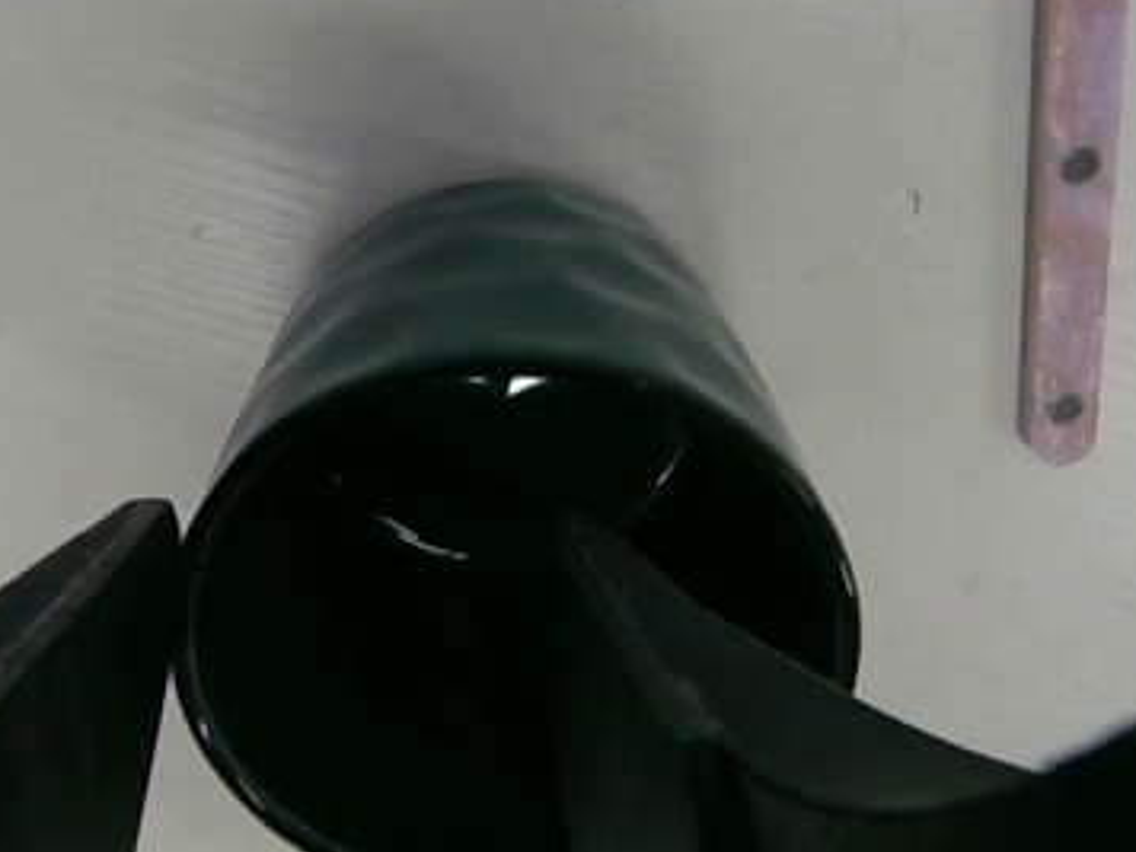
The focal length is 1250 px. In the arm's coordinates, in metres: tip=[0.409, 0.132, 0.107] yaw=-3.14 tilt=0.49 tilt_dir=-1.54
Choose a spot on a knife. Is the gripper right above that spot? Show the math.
Knife: at (1080, 113)
Going straight down, the gripper lands at: (384, 296)
Error right in the picture ≈ 0.115 m
Error up in the picture ≈ 0.037 m
Picture right, in the arm's axes = (cos(yaw), sin(yaw)) = (cos(-3.14), sin(-3.14)) = (-1.000, -0.002)
Picture up, in the arm's axes = (-sin(yaw), cos(yaw)) = (0.002, -1.000)
Move = error right · picture right + error up · picture up = 0.115 · (-1.000, -0.002) + 0.037 · (0.002, -1.000) = (-0.115, -0.037) m
New position = tip + move = (0.409, 0.132) + (-0.115, -0.037) = (0.294, 0.095) m
Distance to move = √((-0.115)² + (-0.037)²) = 0.121 m
Lined up (within 0.02 m)? 0.121 ≥ 0.02, so no
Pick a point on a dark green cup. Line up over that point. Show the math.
Dark green cup: at (496, 355)
Going straight down, the gripper lands at: (384, 296)
Error right in the picture ≈ 0.016 m
Error up in the picture ≈ 0.022 m (measured in the arm's xy plane; from this camera angle, the point appears below the landing spot)
Picture right, in the arm's axes = (cos(yaw), sin(yaw)) = (cos(-3.14), sin(-3.14)) = (-1.000, -0.002)
Picture up, in the arm's axes = (-sin(yaw), cos(yaw)) = (0.002, -1.000)
Move = error right · picture right + error up · picture up = 0.016 · (-1.000, -0.002) + 0.022 · (0.002, -1.000) = (-0.016, -0.022) m
New position = tip + move = (0.409, 0.132) + (-0.016, -0.022) = (0.393, 0.110) m
Distance to move = √((-0.016)² + (-0.022)²) = 0.027 m
Lined up before moving (within 0.02 m)? 0.027 ≥ 0.02, so no
